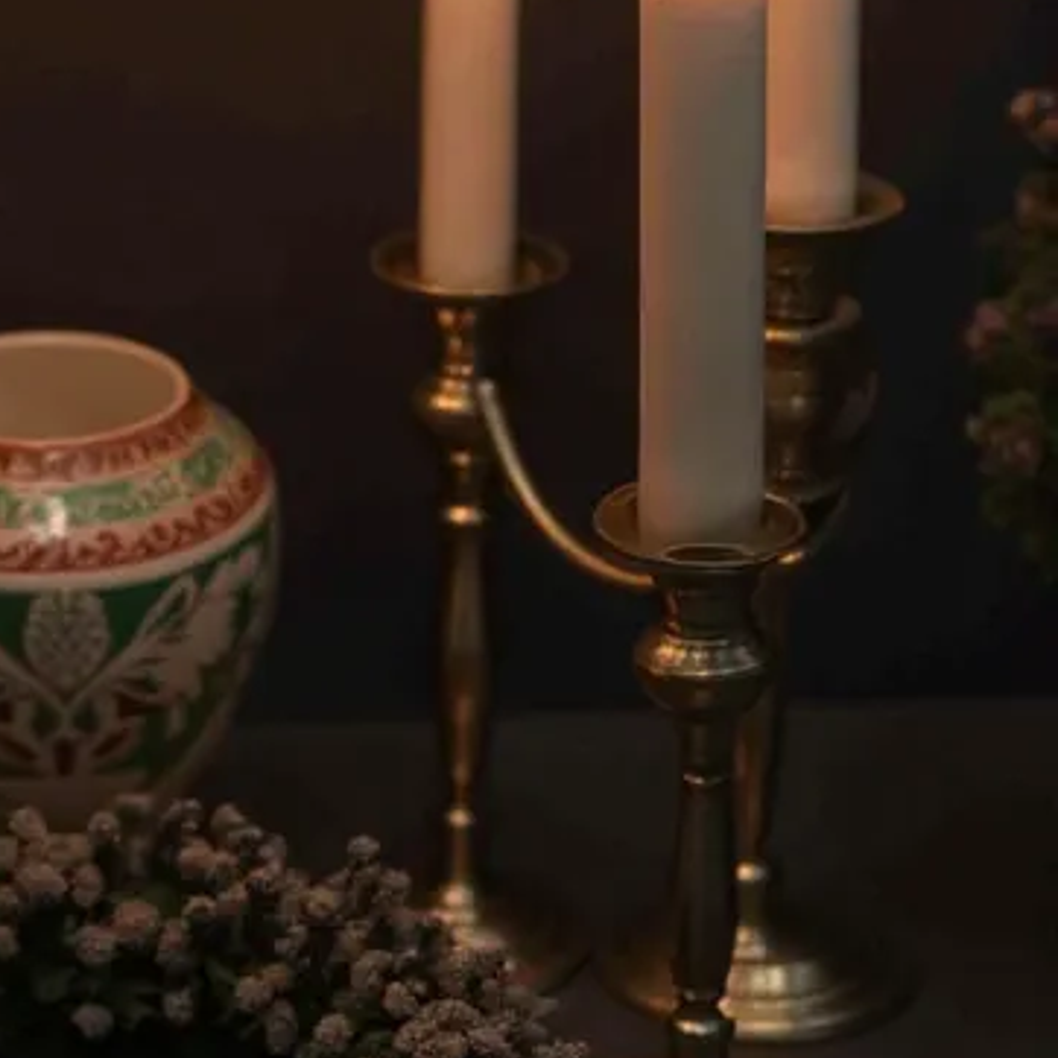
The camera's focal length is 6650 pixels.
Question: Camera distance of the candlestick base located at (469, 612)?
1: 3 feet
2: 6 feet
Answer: 2

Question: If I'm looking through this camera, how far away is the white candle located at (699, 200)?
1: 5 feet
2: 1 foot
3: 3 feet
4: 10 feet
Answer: 1

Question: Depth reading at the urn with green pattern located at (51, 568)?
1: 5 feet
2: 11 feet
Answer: 1

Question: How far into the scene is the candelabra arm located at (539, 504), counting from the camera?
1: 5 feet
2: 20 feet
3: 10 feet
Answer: 1

